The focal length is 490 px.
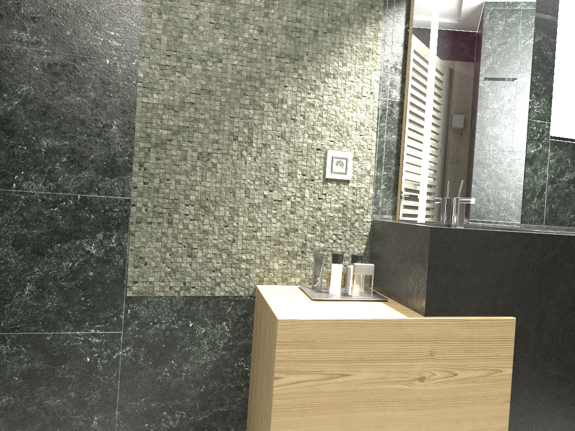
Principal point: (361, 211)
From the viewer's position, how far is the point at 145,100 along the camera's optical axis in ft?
6.59

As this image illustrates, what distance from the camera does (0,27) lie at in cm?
185

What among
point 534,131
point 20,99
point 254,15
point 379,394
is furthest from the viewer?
point 534,131

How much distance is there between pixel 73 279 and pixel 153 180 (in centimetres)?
50

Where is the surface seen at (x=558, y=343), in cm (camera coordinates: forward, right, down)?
(193, 78, 52)

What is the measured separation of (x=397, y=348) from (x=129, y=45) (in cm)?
159

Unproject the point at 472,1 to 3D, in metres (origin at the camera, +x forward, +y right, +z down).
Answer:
(2.42, 0.55, -1.04)

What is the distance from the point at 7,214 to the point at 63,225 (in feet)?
0.64

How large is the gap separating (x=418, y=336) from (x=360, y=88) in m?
1.18

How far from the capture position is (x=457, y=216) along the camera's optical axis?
2.32 m

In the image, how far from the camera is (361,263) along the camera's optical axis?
207 cm

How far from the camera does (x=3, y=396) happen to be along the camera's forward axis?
6.18ft

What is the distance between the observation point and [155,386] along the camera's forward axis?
2.05 m

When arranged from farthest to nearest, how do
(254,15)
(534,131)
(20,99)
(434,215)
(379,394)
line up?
(534,131) → (434,215) → (254,15) → (20,99) → (379,394)

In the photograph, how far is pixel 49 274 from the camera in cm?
192

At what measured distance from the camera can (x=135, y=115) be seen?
6.57 feet

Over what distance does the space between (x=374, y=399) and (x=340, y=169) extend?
104 cm

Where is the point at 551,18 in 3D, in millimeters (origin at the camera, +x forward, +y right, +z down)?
(2620, 1019, -1031)

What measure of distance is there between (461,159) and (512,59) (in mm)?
592

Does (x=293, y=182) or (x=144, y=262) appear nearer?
(x=144, y=262)

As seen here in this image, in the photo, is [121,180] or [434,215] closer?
[121,180]

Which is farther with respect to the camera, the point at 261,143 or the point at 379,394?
the point at 261,143

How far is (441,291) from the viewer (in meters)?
1.77
